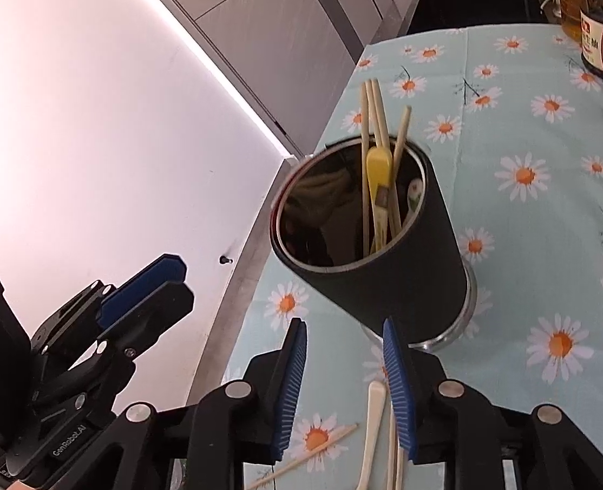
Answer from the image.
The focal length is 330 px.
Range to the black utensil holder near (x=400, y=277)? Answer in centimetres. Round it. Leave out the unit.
18
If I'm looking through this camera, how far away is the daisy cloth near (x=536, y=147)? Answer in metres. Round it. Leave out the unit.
0.30
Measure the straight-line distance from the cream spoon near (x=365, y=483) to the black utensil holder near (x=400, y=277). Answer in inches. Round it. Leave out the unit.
8
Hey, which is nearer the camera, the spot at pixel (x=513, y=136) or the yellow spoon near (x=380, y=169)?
yellow spoon near (x=380, y=169)
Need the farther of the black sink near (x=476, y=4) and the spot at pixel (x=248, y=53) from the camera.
spot at pixel (x=248, y=53)
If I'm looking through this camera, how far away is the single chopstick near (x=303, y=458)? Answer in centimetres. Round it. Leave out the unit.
28
